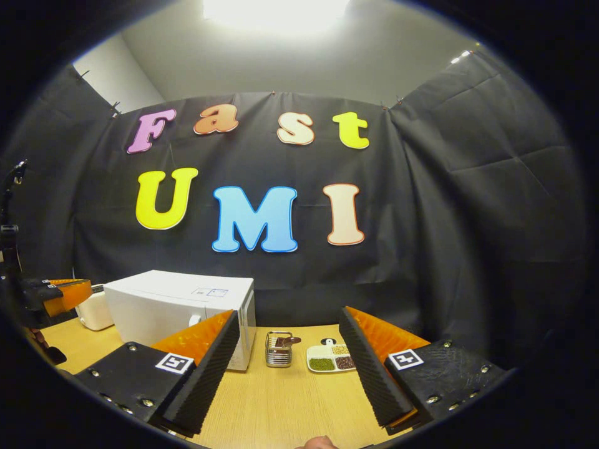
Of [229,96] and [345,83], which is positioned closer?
[229,96]

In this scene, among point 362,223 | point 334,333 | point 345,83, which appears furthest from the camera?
point 345,83

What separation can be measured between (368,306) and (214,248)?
676 millimetres

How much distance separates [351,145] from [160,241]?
0.97 meters

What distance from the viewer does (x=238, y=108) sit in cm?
81.7

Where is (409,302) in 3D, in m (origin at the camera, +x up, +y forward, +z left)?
(-0.385, 0.725, -0.493)

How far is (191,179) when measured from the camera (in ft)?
2.40

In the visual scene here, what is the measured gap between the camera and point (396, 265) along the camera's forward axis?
766 mm

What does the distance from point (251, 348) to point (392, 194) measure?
34.53 inches

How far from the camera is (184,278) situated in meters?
0.55

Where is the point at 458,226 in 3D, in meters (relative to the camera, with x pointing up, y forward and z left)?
(-0.002, 0.587, -0.608)

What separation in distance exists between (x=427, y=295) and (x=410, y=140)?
2.694 ft

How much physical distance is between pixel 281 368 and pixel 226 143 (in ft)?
3.17

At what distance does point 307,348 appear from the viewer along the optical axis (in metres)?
0.52

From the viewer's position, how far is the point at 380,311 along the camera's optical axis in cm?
73.2

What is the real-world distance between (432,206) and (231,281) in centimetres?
84.0

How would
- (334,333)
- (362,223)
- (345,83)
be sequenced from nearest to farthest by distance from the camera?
(334,333) → (362,223) → (345,83)

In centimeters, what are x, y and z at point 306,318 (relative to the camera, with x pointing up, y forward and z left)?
(-41.6, 69.7, -3.1)

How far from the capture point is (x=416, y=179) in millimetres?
789

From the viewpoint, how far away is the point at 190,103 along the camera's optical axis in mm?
792

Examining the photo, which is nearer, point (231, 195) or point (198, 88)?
point (231, 195)

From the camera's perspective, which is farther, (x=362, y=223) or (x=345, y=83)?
(x=345, y=83)

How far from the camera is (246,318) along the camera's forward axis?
16.63 inches
